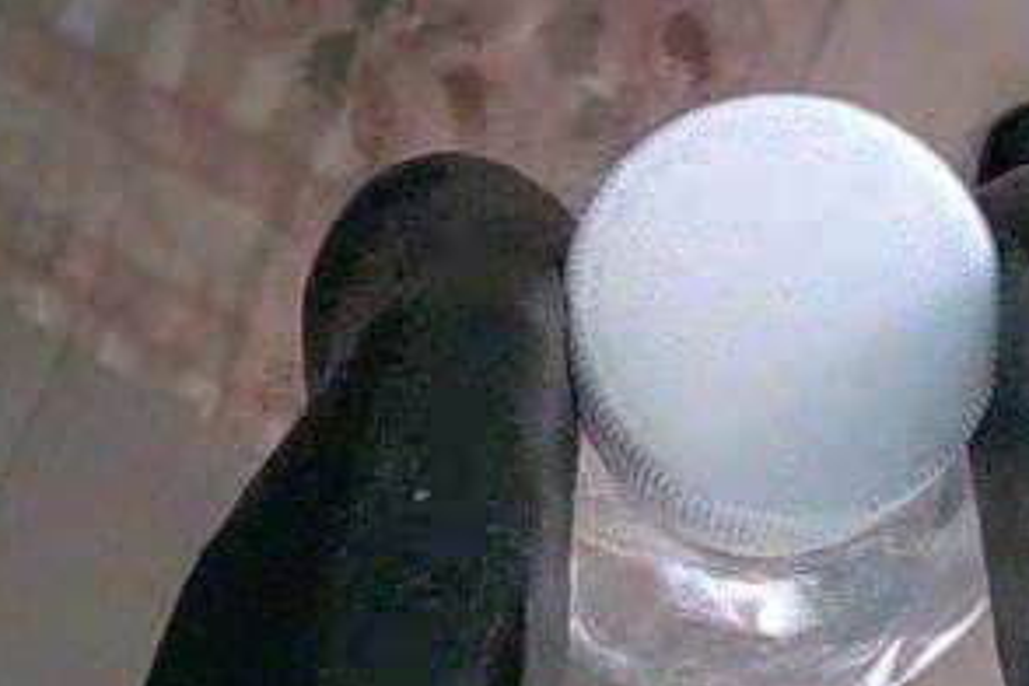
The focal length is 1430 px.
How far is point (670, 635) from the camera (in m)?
0.111
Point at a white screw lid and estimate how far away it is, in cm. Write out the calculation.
Pixel: (782, 267)
Opposite edges: (782, 96), (782, 554)
Size in pixels = 554 - 96 = 458 px
Physical size ≈ 2.9 cm
Distance from the camera = focal length · physical size / size in pixels = 1430 · 2.9 / 458 = 9.1 cm
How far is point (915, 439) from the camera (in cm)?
8.8
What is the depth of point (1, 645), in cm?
81.3
